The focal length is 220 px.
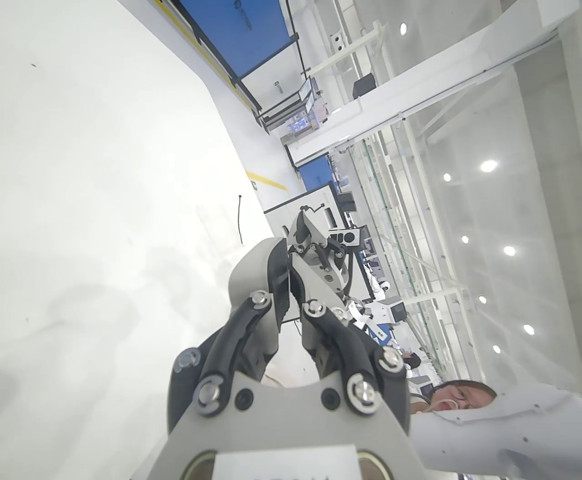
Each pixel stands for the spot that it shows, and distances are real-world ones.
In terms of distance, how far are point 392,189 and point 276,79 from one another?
3253 millimetres

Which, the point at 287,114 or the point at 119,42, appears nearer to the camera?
the point at 119,42

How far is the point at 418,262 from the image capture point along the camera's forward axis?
4789mm

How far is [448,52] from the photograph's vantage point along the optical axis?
2268 millimetres

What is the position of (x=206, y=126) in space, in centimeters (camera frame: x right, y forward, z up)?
(-18.6, 45.8, 28.9)

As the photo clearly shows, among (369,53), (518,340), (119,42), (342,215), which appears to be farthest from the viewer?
(369,53)

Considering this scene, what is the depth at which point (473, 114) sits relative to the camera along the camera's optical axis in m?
2.748

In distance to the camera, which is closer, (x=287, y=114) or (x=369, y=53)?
(x=287, y=114)

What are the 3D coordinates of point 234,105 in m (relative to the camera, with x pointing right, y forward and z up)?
(-0.587, 2.205, 1.614)

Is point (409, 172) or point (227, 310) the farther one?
point (409, 172)

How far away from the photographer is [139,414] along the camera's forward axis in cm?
16.9

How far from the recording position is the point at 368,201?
4.819 meters

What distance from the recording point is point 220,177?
44.1cm

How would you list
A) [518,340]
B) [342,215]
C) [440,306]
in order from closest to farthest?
[342,215] < [518,340] < [440,306]

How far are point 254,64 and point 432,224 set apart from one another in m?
4.245

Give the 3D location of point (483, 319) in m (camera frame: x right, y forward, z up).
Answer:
(3.752, 3.871, -1.239)

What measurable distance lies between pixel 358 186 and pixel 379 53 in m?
2.435

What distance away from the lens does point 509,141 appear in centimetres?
238.1

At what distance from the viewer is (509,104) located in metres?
2.241

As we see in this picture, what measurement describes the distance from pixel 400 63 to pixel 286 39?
104.69 inches

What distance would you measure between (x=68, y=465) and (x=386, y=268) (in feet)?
18.246

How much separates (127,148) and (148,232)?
0.371 feet

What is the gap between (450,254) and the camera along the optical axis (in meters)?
4.167
